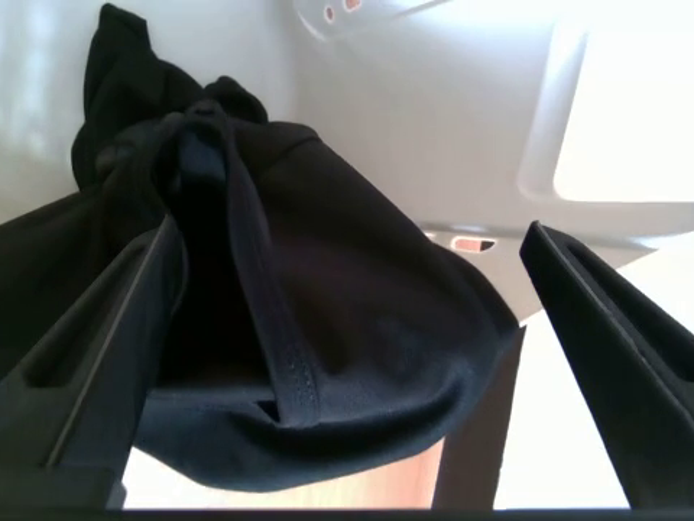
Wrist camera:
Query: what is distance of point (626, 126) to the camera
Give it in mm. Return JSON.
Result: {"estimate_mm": 238}
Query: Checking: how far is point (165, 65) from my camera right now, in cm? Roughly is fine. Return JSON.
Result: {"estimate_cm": 37}
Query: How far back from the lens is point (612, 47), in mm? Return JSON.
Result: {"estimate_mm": 252}
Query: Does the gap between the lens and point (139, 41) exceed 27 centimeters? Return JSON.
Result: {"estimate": true}
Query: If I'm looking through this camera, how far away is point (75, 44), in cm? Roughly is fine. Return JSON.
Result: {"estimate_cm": 37}
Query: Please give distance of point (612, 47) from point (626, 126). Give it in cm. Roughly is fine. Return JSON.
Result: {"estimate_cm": 5}
